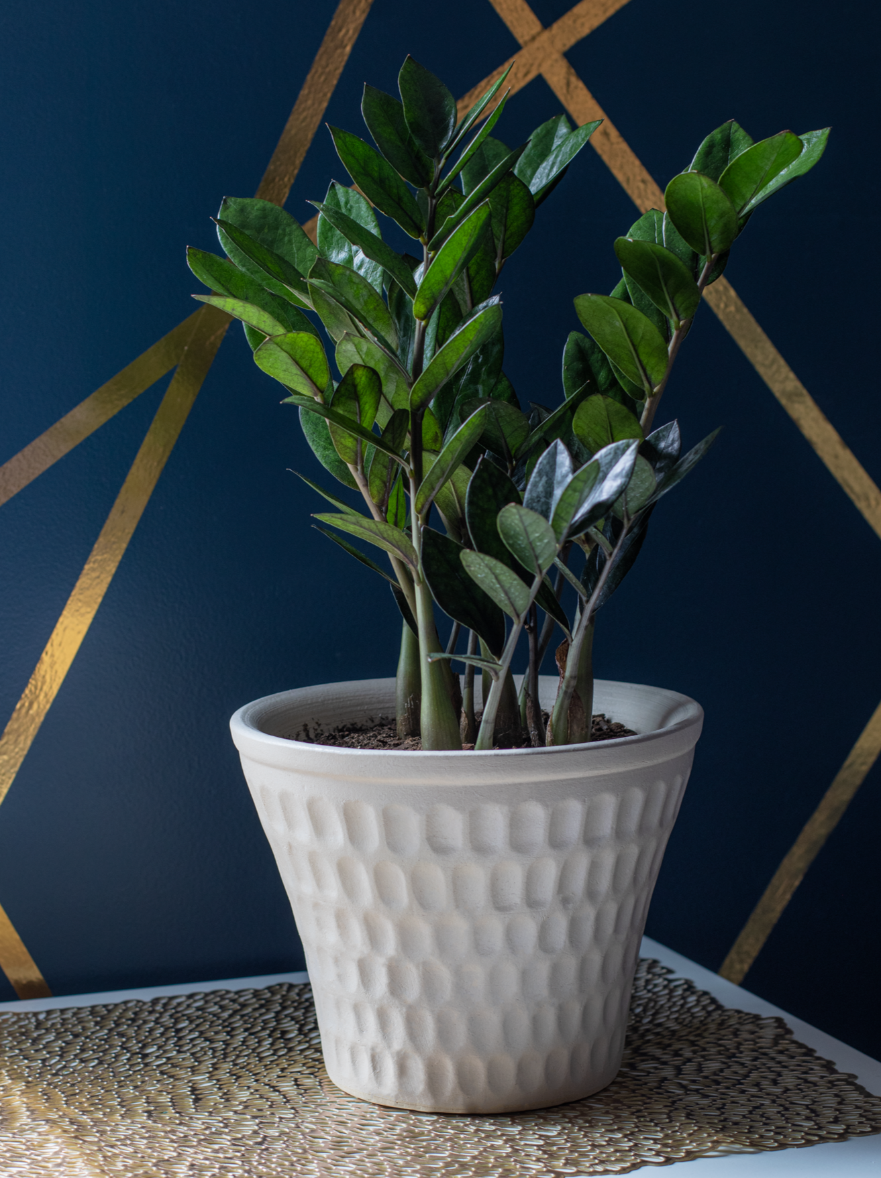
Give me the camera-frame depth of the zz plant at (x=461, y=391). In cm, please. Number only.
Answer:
63
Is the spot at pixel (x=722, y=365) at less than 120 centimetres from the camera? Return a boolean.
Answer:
true
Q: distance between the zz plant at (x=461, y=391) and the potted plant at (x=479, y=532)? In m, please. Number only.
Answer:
0.09
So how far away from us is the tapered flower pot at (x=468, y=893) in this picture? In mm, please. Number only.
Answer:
567
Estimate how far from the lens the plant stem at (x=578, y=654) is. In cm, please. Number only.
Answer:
60
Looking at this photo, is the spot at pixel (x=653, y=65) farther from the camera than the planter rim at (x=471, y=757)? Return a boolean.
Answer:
true
